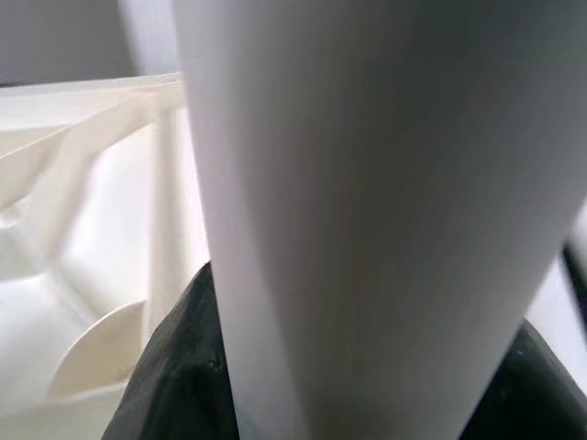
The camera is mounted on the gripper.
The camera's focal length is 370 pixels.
(1) Depth reading at the spot at (489, 202)? Give it in cm. Answer in a sentence.
Solution: That's 4.8 centimetres.
(2) how far is it the spot at (208, 322) to the spot at (420, 114)
Give it in cm. Tell me briefly.
Solution: ~4.6 centimetres
(3) Seen from the camera, which is farther off, the spot at (105, 161) or the spot at (319, 225)? Answer in a sentence.
Solution: The spot at (105, 161), it's more distant.
(4) What's the range from the camera to the spot at (420, 114)? Give it in cm. Answer in a sentence.
Solution: Its depth is about 4.3 centimetres.
(5) What depth does the camera see the spot at (208, 322) at? Give it in cm. Tell me briefly.
Solution: About 6.3 centimetres from the camera.
(6) Estimate depth: the spot at (381, 112). Give it in cm. Tell me briefly.
Solution: Roughly 4.3 centimetres from the viewpoint.
(7) Can you tell how far the spot at (581, 100) is from the camera? Give it in cm. Answer in a sentence.
Solution: That's 4.5 centimetres.
